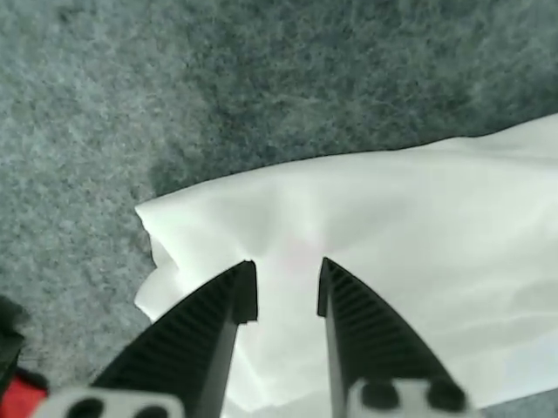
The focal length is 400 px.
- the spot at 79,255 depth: 16.2 cm.
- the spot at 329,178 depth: 14.4 cm.
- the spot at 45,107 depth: 13.2 cm.
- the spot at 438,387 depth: 7.7 cm.
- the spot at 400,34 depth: 12.5 cm.
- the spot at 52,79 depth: 12.7 cm.
